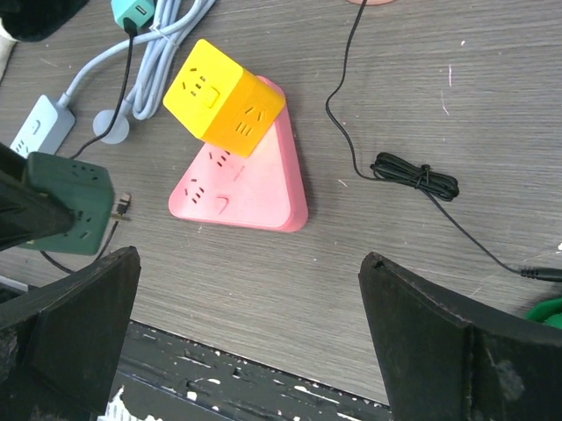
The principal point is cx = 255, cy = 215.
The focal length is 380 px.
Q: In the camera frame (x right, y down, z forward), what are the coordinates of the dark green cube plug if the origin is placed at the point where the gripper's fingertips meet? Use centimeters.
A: (-11.9, -4.1, 10.7)
